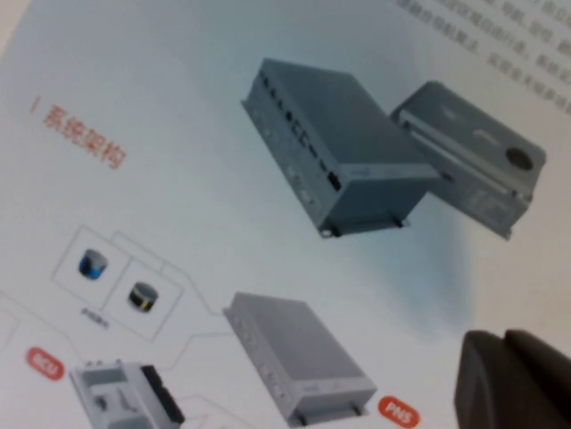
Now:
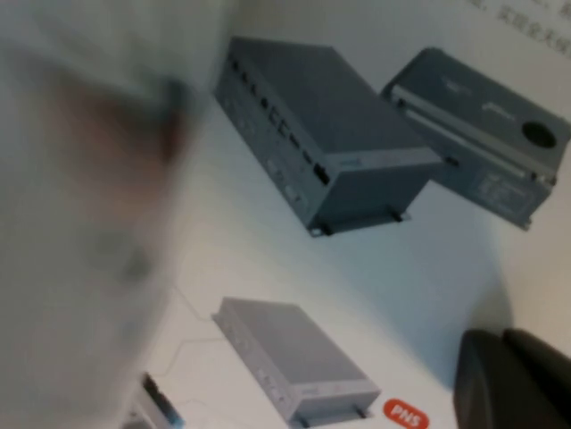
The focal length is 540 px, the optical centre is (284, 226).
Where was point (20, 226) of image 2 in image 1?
out of view
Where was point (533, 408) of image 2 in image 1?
on the gripper
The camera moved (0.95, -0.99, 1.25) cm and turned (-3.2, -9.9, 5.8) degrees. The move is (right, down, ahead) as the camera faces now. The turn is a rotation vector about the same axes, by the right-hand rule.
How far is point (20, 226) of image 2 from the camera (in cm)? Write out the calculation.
Same point in image 1: out of view, so can't triangulate
Depth ≈ 13.6 cm
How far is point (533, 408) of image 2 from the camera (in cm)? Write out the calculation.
Same point in image 1: it moves with the camera, so can't triangulate
Depth ≈ 8.4 cm
